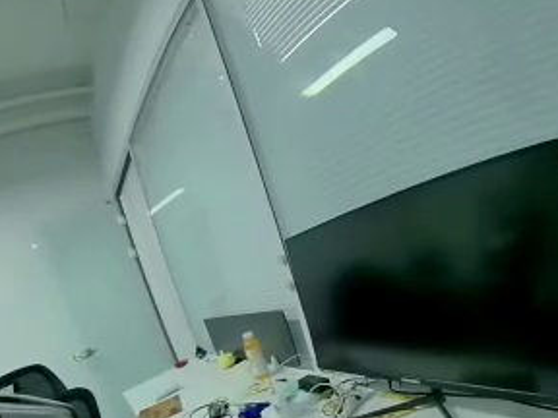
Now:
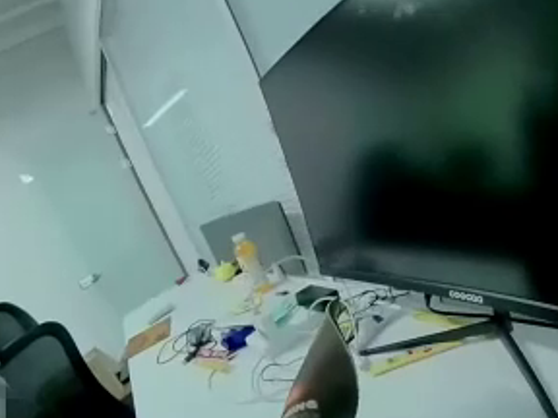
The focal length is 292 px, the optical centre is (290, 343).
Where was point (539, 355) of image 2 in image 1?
[461, 413]
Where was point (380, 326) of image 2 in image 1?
[360, 402]
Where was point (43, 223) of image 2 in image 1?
[47, 293]
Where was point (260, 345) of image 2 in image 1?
[274, 416]
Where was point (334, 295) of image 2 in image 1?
[327, 381]
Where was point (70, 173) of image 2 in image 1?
[79, 251]
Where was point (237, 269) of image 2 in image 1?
[237, 359]
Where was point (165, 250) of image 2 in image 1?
[159, 336]
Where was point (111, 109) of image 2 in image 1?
[125, 202]
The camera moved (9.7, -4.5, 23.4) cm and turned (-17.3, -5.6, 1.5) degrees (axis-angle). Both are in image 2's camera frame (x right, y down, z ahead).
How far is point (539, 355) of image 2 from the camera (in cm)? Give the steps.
In image 1: (461, 413)
Lens distortion: too large to triangulate
Estimated depth ≈ 32.2 cm
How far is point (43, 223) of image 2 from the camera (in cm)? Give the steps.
In image 1: (47, 293)
Lens distortion: too large to triangulate
Estimated depth ≈ 209.5 cm
